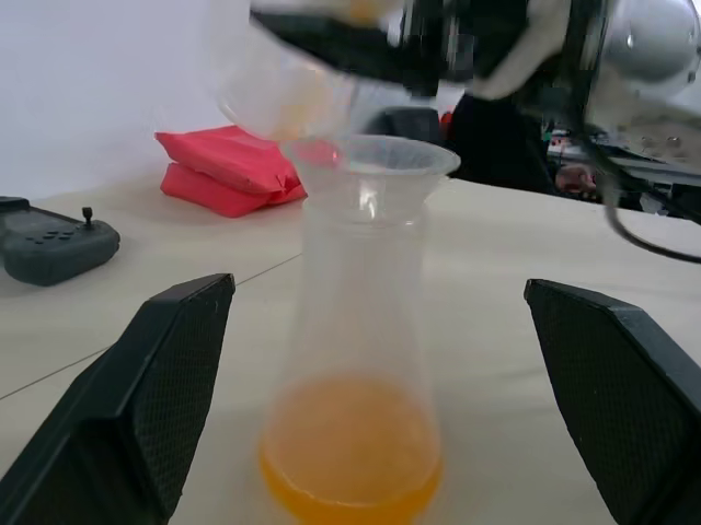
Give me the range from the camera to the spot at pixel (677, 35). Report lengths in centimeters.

About 19.5 cm.

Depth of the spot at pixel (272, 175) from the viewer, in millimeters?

About 556 mm.

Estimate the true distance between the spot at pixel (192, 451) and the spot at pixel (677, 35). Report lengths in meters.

About 0.254 m.

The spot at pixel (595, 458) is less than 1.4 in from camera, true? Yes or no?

No.

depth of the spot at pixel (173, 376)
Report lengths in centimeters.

About 6.6 cm.

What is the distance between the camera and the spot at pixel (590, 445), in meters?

About 0.074 m.

